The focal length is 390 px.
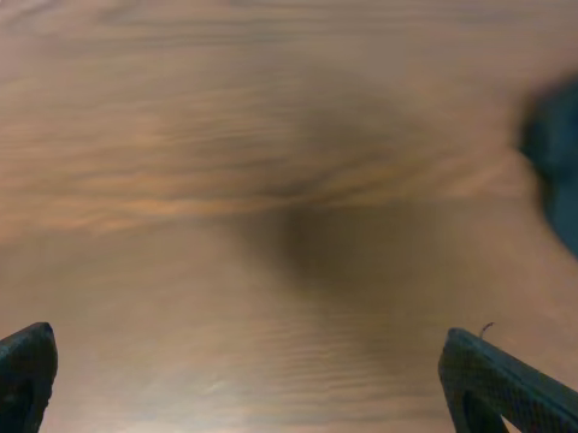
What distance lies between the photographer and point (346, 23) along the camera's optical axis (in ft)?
1.355

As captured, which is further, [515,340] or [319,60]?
[319,60]

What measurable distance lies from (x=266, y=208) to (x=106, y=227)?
0.137m

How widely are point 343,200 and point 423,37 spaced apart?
204mm

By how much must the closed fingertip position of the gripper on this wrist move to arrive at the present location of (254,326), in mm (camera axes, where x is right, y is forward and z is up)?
(-17, 204, -50)

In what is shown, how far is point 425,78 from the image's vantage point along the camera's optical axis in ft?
1.288

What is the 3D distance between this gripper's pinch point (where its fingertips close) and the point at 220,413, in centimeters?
21.3

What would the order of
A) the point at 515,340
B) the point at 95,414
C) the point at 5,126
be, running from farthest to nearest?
the point at 5,126 > the point at 515,340 > the point at 95,414

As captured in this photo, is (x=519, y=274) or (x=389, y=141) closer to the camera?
(x=519, y=274)

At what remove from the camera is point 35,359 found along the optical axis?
3.20 inches

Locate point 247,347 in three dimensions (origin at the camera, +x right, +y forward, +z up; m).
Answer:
(-0.032, 0.293, -0.098)

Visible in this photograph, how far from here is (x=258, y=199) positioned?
1.102 ft

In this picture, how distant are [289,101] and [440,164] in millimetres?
147

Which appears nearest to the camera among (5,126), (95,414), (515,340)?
(95,414)

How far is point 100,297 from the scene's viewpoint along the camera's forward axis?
11.68 inches

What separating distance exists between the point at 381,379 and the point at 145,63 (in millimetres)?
357

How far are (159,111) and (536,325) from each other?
362 millimetres

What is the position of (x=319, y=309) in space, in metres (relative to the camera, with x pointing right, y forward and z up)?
(0.023, 0.307, -0.072)

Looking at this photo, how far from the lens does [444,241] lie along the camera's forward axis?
0.334m

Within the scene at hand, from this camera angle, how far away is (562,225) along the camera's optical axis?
344mm

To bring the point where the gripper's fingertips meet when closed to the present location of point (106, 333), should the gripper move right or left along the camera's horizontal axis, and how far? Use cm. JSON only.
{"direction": "left", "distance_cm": 13.0}

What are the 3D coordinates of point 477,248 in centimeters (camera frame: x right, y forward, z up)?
(15.2, 33.4, -2.6)

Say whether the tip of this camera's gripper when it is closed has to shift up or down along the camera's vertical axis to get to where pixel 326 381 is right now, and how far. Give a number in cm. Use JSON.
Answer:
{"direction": "down", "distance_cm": 8.6}

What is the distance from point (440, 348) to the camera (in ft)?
0.995

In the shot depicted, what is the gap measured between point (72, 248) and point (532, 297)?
37.0cm

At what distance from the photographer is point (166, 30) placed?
1.300 feet

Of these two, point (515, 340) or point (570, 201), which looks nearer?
point (515, 340)
